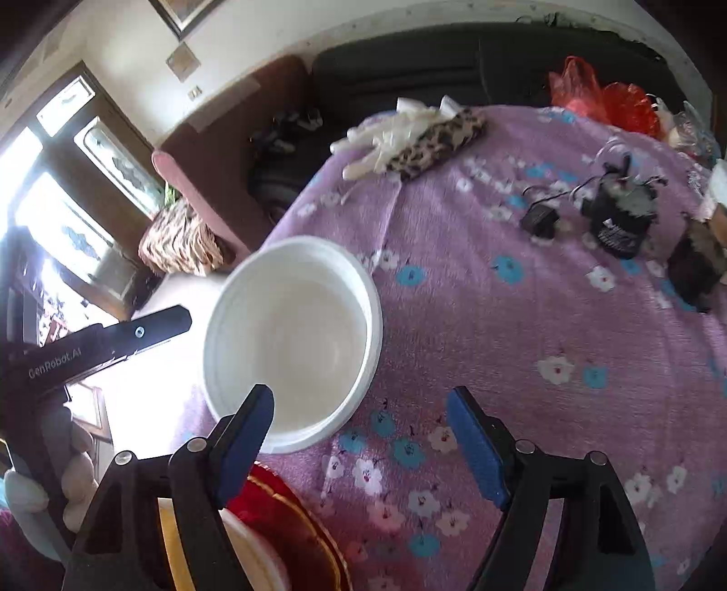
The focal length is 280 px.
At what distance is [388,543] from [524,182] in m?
0.34

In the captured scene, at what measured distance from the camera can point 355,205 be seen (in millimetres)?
299

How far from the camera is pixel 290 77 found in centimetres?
104.2

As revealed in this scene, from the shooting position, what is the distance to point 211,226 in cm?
115.2

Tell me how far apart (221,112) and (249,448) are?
1.28 metres

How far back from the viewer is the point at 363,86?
0.97 metres

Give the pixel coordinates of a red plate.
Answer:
[296, 532]

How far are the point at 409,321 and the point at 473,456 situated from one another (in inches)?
5.38

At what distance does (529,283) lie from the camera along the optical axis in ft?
0.61

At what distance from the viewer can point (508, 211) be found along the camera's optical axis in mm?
225

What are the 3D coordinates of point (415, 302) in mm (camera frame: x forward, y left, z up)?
(216, -44, 8)

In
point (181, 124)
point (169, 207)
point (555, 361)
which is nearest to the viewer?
point (555, 361)

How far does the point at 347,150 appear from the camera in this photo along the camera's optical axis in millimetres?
361

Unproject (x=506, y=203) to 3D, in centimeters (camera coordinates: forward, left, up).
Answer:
(22.9, -14.3, 10.7)

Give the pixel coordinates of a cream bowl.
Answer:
[245,554]

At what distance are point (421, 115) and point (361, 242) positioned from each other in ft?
0.74

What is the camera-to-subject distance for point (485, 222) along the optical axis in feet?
0.75

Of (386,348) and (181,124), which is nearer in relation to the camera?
(386,348)

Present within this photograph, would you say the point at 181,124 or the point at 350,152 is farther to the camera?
the point at 181,124
